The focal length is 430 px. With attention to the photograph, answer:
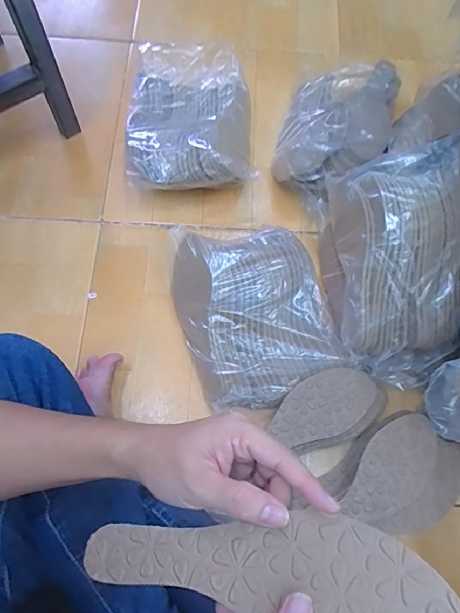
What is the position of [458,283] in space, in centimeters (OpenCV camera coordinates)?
(28.5, -2.6, 53.7)

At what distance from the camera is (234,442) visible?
10.43 inches

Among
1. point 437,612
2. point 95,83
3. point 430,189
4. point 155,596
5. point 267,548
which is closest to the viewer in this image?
point 437,612

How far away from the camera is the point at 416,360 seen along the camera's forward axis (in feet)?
1.770

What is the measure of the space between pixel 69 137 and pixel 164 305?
1.155 ft

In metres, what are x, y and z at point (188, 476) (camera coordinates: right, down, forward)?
(-0.025, 0.105, 0.257)

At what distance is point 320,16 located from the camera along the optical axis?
90.6cm

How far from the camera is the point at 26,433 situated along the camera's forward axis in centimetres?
29.6

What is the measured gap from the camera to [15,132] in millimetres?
759

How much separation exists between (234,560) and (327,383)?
339mm

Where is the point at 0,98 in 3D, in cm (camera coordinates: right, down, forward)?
(-31.8, -28.5, 63.5)

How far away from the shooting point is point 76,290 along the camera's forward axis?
2.095ft

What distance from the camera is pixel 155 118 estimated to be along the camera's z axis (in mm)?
720

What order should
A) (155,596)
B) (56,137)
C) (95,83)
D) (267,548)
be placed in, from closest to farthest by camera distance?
(267,548)
(155,596)
(56,137)
(95,83)

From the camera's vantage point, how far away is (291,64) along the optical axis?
859 millimetres

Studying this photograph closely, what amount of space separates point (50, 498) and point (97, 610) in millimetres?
117

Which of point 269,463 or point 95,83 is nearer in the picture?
point 269,463

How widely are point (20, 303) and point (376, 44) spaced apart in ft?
2.725

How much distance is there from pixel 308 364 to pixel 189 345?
0.165 meters

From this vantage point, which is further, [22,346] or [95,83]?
[95,83]

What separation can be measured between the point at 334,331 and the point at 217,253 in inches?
7.46

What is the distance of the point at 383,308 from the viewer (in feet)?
1.782

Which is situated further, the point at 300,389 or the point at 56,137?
the point at 56,137
